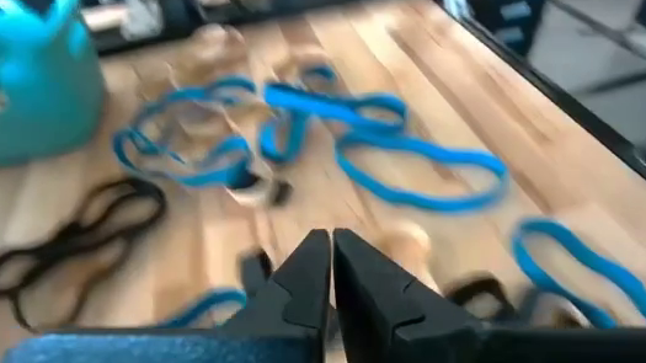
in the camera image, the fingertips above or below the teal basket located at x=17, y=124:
below
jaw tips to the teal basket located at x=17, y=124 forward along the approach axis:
27.9 cm
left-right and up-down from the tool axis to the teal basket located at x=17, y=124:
left 28.2 cm, down 2.5 cm
